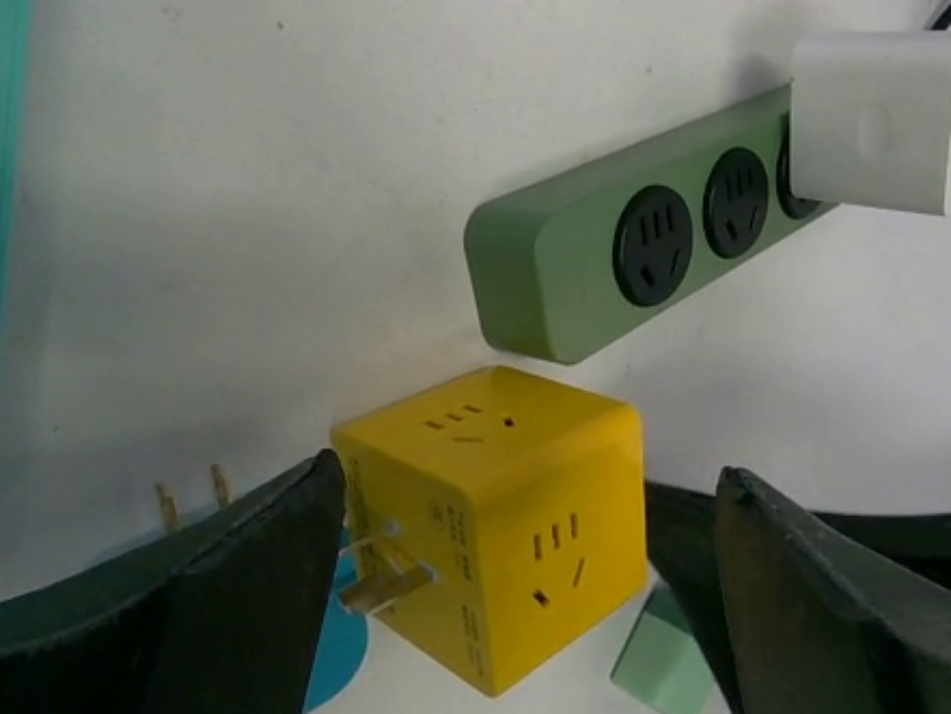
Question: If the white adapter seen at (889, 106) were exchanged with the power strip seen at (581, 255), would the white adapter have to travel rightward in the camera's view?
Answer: No.

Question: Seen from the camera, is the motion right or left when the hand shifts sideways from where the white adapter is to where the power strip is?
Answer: Left.

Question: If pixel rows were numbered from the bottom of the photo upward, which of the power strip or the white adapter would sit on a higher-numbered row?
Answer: The white adapter.

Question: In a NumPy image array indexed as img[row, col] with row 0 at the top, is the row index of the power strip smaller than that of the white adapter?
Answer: No.

